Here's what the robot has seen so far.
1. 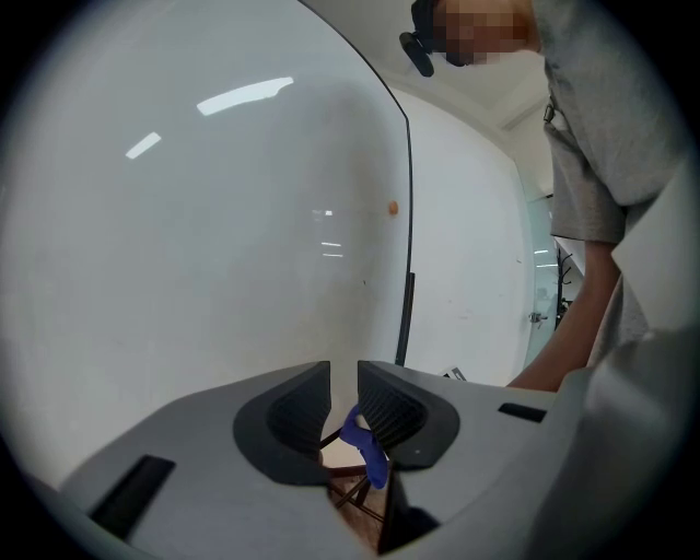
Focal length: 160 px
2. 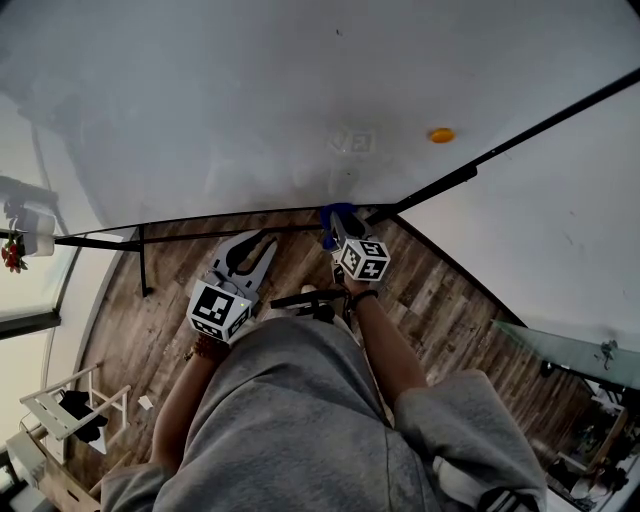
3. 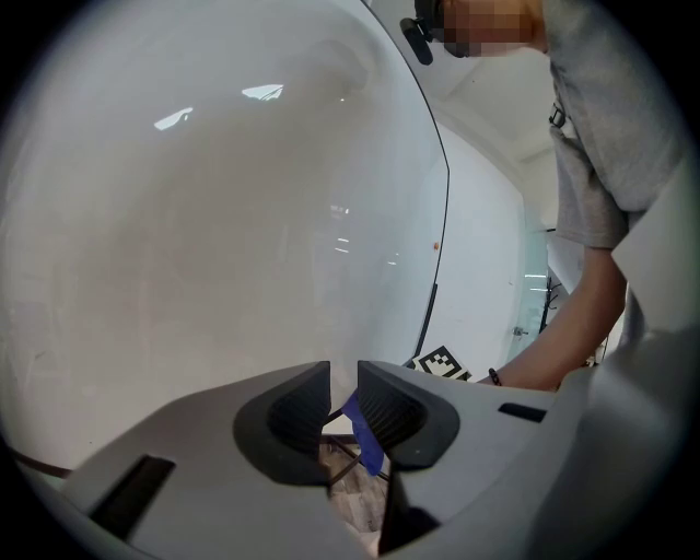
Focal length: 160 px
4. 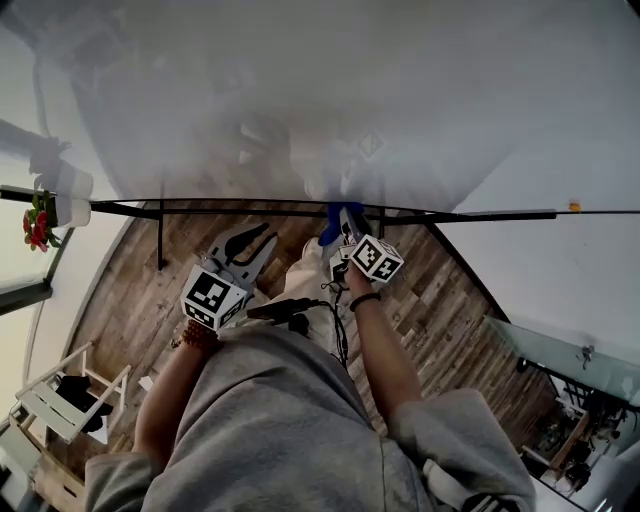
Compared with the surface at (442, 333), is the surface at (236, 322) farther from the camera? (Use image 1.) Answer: No
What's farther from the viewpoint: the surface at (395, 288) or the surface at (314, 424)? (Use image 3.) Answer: surface at (395, 288)
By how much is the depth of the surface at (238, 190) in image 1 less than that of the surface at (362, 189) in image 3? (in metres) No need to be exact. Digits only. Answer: 0.08
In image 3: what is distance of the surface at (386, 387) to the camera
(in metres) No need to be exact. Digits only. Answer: 0.08
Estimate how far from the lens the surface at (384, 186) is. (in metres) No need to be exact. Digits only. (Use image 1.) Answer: 0.32
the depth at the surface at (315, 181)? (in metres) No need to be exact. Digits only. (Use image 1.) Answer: 0.18
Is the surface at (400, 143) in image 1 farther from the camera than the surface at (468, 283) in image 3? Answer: No
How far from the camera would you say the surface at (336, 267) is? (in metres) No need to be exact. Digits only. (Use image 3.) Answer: 0.19
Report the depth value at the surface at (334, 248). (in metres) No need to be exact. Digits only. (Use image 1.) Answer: 0.22
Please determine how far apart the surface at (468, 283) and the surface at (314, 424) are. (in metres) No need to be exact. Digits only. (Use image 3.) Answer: 1.29
